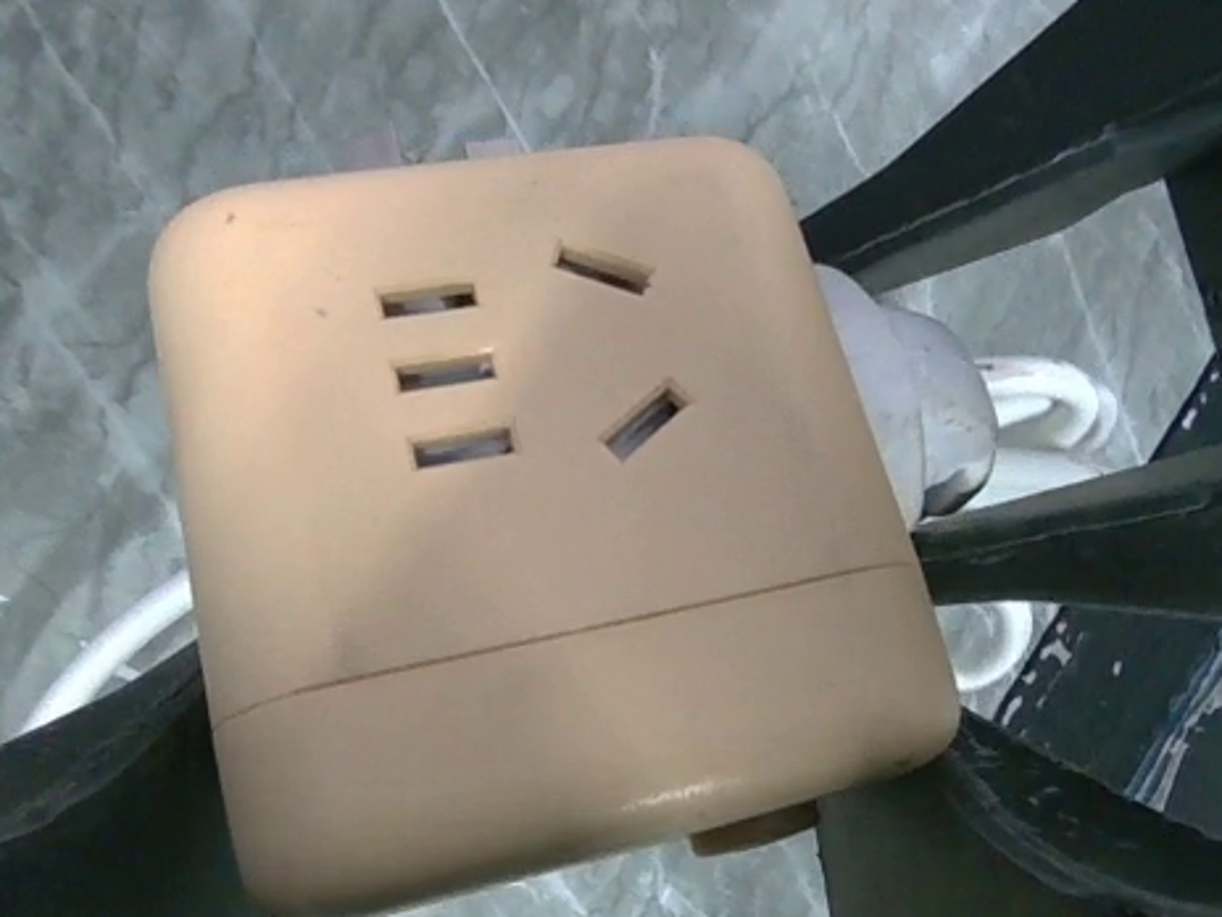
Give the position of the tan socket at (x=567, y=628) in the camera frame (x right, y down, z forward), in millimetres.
(-3, 10, 83)

